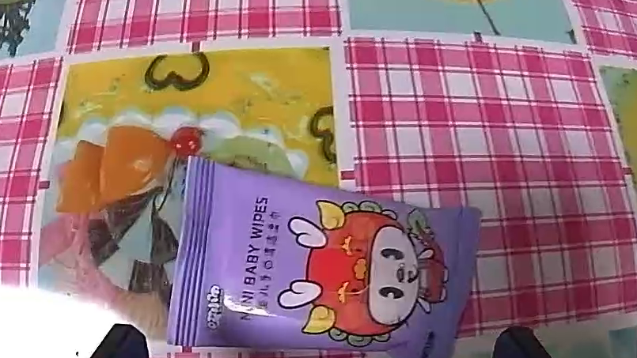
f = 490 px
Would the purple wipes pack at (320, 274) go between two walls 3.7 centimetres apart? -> No.
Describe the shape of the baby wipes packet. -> Flat and roughly rectangular
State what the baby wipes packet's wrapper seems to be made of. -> Thin, flexible plastic film
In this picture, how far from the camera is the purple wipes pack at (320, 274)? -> About 15.1 centimetres.
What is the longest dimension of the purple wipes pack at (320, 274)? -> About 9.9 centimetres.
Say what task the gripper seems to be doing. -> The gripper seems to be approaching a purple packet of baby wipes on the patterned table cover, perhaps to pick it up.
